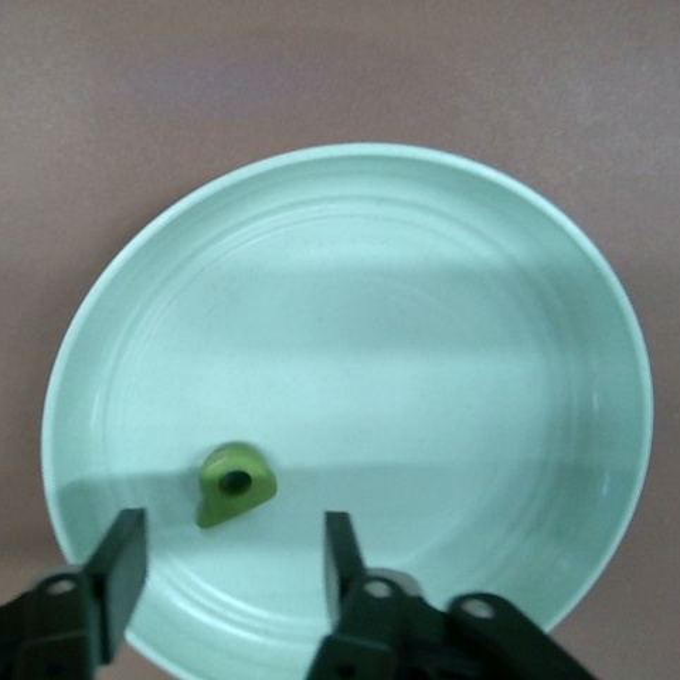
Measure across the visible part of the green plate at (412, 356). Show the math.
Actual size ≈ 19.3 cm
Opposite edges: (43, 464), (645, 347)
Size in pixels = √((645 - 43)² + (464 - 347)²) = 613 px
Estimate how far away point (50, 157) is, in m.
0.174
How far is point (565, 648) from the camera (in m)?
0.230
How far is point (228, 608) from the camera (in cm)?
20.7
